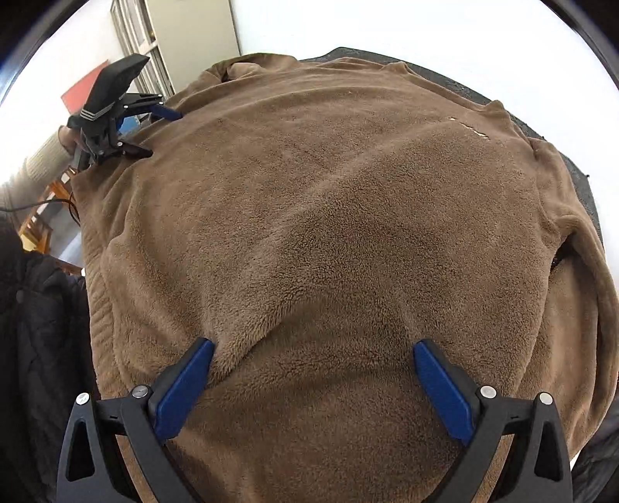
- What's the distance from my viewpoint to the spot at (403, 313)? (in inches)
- Estimated at 4.2 inches.
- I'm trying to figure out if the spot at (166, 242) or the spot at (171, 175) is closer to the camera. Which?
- The spot at (166, 242).
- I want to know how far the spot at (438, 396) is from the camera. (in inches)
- It's about 3.0 inches away.
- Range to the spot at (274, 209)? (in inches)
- 5.6 inches from the camera.
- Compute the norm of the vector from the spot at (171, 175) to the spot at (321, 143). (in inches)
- Best guess: 5.4 inches.
